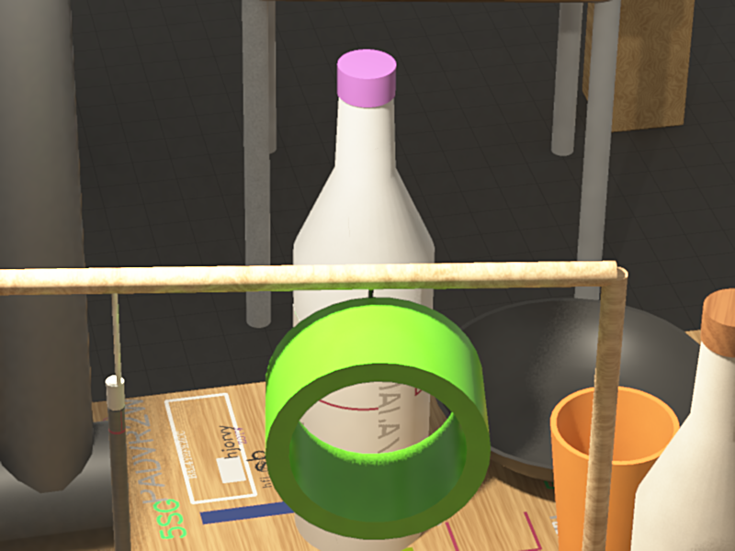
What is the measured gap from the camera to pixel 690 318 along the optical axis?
10.540 feet

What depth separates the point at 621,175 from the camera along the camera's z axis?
346.7 cm

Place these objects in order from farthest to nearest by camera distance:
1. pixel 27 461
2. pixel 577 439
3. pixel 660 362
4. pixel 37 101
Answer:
pixel 660 362 > pixel 577 439 > pixel 27 461 > pixel 37 101

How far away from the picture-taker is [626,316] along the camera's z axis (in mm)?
1693

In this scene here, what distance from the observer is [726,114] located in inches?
141.53

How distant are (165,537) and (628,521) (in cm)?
26.8

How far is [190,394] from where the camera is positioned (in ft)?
5.517

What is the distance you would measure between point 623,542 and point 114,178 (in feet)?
6.608

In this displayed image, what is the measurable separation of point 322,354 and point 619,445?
16.28 inches

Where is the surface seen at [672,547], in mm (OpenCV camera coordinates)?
(142, 127, 1281)

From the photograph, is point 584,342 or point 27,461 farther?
point 584,342

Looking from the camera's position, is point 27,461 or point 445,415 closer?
point 27,461

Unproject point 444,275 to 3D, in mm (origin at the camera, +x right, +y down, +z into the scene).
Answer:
(33, 0, 1175)

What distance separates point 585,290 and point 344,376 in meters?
2.030

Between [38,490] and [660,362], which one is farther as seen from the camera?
[660,362]

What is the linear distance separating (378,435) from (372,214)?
0.136 meters

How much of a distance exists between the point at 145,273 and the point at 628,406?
1.418ft

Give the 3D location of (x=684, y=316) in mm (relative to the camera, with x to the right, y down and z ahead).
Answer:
(370, 48, 3216)

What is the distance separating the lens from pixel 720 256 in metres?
3.320

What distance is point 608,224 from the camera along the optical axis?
11.072 feet

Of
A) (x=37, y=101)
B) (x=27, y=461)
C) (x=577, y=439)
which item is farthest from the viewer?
(x=577, y=439)

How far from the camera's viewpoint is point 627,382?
5.521 ft

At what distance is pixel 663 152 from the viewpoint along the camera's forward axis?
138.35 inches
